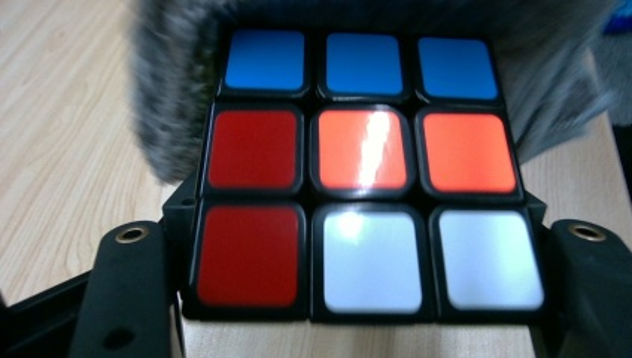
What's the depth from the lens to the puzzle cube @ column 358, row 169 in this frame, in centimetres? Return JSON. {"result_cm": 6.9}
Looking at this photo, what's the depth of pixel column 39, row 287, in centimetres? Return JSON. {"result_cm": 17.8}
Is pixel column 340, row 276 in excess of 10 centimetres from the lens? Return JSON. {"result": false}
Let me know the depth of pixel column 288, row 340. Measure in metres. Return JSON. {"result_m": 0.146}
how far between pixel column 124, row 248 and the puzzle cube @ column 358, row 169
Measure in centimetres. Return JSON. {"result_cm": 5.2}
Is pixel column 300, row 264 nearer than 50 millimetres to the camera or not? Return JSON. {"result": false}
